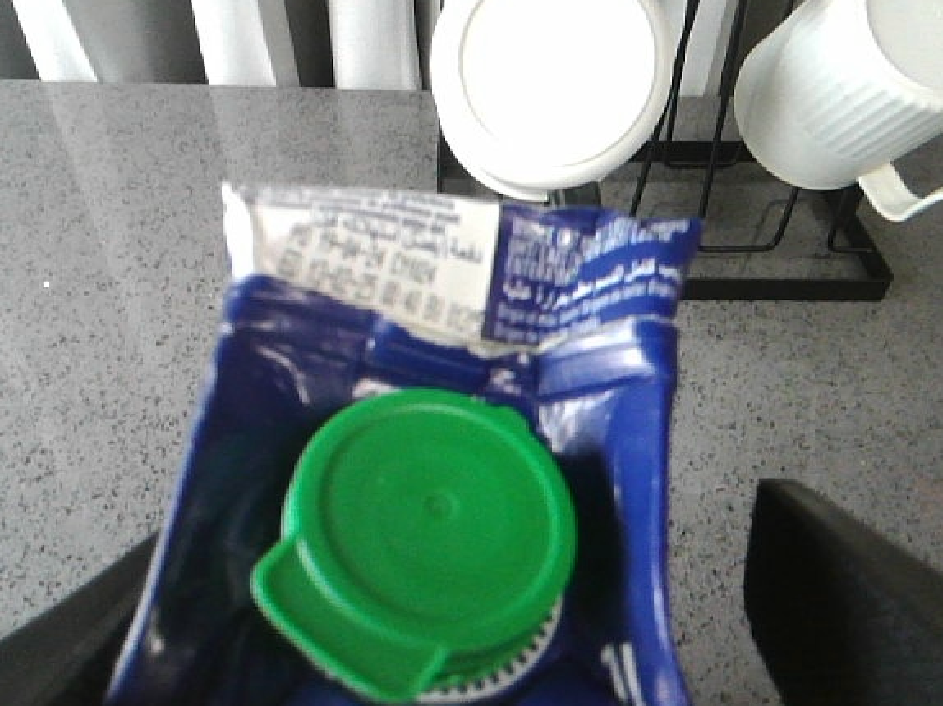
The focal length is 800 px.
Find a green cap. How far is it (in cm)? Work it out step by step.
Position in the image: (426, 534)
Edges: (363, 698), (485, 402)
Size in the image = sqrt((485 - 363)^2 + (698 - 402)^2) = 320 px
Real size ≈ 3.4 cm
Depth = focal length * real size / size in the image = 800 * 3.4 / 320 = 8.5 cm
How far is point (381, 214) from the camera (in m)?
0.109
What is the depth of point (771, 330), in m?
0.392
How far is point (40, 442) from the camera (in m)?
0.324
